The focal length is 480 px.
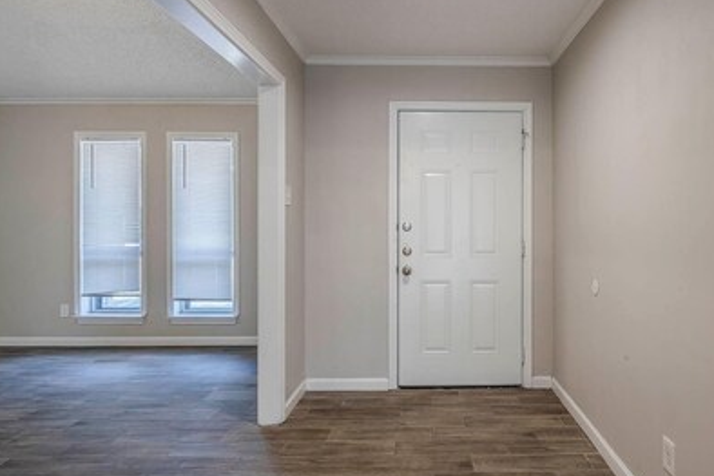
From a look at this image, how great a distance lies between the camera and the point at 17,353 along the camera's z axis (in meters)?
5.22

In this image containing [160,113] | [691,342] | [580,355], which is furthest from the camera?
[160,113]

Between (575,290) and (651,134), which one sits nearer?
(651,134)

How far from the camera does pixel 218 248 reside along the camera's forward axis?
16.9 ft

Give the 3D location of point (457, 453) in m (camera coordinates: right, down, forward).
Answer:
(0.55, 1.14, 2.53)

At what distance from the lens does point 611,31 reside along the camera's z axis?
2.18m

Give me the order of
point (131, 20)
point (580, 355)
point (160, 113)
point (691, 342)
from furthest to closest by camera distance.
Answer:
point (160, 113) > point (131, 20) > point (580, 355) > point (691, 342)

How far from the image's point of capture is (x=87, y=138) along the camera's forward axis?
17.3 feet

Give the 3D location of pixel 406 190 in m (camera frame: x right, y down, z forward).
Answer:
(0.38, -0.35, 3.48)

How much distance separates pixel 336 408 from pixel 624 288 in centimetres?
200

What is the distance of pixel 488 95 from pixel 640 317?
2.01m

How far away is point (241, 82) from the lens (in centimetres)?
449

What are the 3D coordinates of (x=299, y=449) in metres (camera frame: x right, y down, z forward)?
(-0.28, 1.14, 2.71)

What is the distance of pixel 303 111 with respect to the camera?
3512mm

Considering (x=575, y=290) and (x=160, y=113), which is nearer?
(x=575, y=290)

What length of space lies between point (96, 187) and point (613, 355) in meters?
5.03

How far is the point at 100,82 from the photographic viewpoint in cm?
472

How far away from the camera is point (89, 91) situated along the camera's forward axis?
503 cm

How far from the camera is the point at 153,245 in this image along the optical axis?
5.24 m

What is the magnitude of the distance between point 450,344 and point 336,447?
118cm

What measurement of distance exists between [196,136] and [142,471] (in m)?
3.35

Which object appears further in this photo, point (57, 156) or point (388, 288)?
point (57, 156)

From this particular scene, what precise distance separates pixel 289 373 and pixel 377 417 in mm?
643
